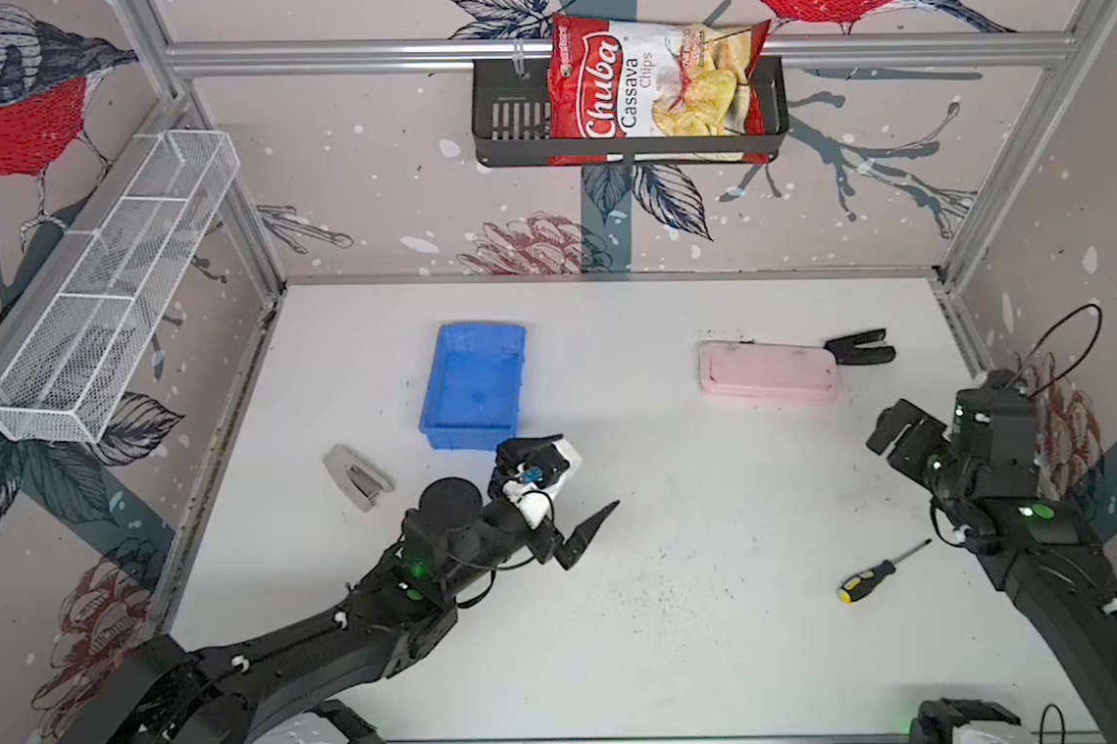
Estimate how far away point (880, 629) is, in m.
0.861
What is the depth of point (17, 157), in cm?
73.1
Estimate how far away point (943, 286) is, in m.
1.262
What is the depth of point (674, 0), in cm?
92.6
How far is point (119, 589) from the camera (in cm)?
86.7
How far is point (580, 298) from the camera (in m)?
1.261
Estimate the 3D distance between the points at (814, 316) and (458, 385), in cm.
64.2
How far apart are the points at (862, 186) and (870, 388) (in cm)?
32.5
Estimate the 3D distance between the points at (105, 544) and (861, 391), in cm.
103.5
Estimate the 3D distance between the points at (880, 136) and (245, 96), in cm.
92.8
